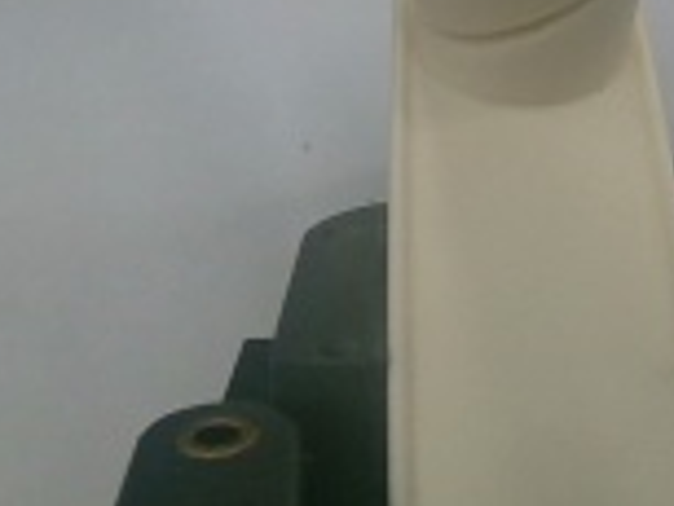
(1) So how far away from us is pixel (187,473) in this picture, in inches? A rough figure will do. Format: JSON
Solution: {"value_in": 3}
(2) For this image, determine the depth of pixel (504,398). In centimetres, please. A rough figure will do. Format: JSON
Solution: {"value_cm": 8}
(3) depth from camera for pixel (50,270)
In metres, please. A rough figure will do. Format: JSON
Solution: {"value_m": 0.21}
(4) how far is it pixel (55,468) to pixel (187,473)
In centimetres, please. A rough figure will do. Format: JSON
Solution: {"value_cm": 12}
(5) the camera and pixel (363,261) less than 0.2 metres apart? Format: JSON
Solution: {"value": true}
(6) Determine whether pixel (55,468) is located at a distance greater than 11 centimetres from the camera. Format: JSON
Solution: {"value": true}
